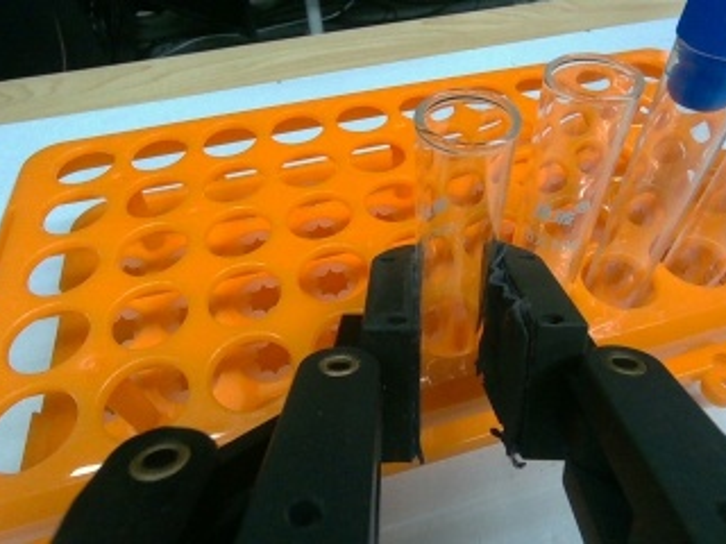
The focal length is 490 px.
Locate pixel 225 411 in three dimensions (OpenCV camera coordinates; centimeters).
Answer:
(-2.5, 2.6, 9.4)

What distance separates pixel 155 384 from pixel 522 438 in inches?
3.28

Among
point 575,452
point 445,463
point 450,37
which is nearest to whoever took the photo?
point 575,452

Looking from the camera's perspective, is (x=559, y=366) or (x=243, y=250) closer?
(x=559, y=366)

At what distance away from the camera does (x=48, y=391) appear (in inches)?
4.48

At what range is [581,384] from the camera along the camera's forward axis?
0.07 metres

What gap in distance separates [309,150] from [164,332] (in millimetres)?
72

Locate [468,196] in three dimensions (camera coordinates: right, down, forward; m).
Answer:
(0.016, -0.011, 0.071)

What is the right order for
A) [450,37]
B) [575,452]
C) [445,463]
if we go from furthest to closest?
1. [450,37]
2. [445,463]
3. [575,452]

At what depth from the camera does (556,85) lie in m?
0.07

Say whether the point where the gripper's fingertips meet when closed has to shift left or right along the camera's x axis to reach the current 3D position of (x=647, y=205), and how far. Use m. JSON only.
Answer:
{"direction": "right", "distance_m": 0.041}

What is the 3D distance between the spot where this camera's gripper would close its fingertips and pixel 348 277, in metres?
0.03

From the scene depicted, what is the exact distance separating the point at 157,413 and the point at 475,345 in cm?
7.6

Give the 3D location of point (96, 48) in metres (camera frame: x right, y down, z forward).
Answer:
(-0.649, -0.548, 1.261)

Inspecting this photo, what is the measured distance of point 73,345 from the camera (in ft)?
0.42

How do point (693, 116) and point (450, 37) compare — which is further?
point (450, 37)

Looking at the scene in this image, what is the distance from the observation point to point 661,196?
0.10 m

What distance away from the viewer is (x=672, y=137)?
0.09 m

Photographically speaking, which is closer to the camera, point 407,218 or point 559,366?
point 559,366

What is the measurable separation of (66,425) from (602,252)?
0.426 ft

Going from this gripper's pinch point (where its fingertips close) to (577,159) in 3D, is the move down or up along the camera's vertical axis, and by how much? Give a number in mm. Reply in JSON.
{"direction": "up", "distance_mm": 26}

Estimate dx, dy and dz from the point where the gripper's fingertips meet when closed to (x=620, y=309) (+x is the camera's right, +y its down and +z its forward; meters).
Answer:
(0.042, 0.001, 0.000)

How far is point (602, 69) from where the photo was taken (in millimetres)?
70

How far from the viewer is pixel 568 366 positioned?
0.240 feet

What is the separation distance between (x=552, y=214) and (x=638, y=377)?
0.03m

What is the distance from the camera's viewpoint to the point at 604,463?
0.209 ft
